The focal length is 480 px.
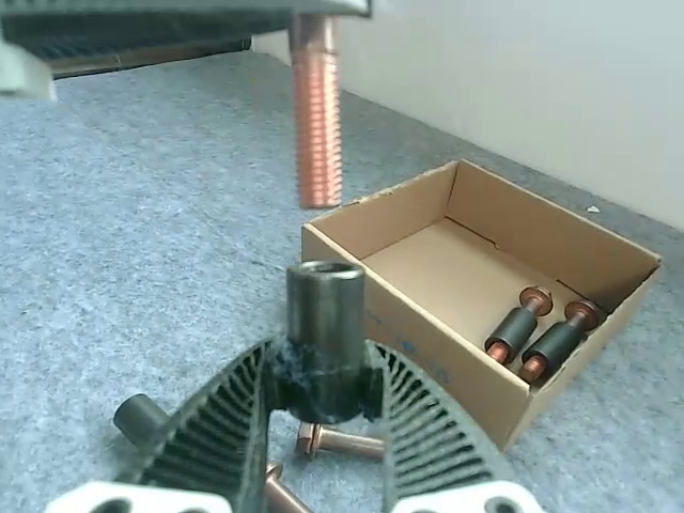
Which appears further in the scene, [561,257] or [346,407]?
[561,257]

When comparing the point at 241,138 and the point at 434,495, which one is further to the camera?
the point at 241,138

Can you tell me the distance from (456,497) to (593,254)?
0.909 feet

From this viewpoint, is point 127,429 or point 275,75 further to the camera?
point 275,75

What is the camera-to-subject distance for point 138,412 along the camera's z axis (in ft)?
0.71

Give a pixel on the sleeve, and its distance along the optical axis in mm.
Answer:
(326, 306), 98 mm

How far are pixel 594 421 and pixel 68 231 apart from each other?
0.35 meters

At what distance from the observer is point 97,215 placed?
0.36 m

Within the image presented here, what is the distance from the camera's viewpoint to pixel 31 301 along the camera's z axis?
0.28m

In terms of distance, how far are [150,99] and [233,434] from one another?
0.54 metres

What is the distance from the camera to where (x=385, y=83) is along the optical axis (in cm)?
57.8

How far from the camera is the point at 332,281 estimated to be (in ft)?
0.32

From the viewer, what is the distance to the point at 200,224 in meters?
0.36

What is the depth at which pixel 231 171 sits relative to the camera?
1.403ft

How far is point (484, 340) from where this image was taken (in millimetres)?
287

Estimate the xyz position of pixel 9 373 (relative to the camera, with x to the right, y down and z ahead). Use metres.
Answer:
(-0.174, 0.059, 0.243)

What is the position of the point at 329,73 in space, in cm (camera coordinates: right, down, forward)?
(-0.5, -3.5, 9.3)

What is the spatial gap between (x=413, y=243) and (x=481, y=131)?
0.22 m
